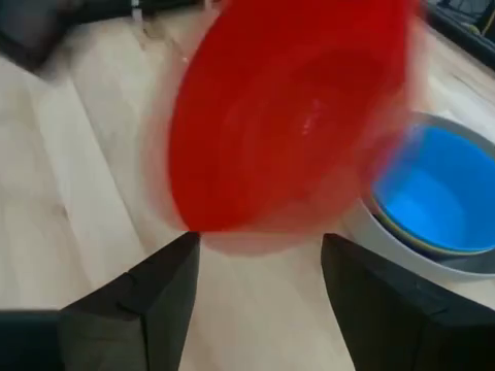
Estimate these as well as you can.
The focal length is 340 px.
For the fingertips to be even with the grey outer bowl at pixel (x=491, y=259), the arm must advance 11 cm.
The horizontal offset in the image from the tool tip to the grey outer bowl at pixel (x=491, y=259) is 18 cm to the right.
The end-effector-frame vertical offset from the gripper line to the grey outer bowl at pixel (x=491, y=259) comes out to 8 cm down.
